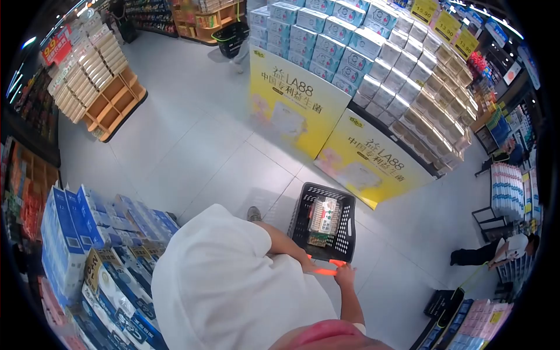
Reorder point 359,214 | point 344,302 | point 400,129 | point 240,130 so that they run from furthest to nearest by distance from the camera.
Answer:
point 240,130 > point 359,214 > point 400,129 > point 344,302

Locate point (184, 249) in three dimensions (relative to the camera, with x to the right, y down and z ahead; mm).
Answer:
(-94, 89, 157)

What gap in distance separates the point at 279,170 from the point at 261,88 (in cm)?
75.5

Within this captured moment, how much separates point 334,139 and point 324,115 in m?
0.225

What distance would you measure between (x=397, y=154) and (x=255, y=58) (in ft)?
3.839

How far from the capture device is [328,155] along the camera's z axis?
1.546 m

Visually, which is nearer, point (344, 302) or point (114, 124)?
point (344, 302)

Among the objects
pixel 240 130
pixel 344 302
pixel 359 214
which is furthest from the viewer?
pixel 240 130

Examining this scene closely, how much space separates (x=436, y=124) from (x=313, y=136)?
0.966 m

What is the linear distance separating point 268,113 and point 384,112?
104.8 cm

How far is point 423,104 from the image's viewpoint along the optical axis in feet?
2.132

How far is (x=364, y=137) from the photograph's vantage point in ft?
3.524

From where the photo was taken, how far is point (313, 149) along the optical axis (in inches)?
62.76

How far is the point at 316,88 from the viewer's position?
1024mm

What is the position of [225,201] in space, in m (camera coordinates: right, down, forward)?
(-0.438, 0.328, 1.549)

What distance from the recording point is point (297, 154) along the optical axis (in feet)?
5.528

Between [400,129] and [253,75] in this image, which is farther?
[253,75]

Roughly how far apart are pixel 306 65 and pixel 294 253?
3.330 ft

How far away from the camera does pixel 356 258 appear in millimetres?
1640

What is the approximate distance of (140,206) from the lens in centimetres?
101.2

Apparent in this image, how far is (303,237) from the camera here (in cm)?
141.5

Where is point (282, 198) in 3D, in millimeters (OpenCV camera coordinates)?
(63, 293, 1565)

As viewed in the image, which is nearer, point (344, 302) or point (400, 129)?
point (344, 302)
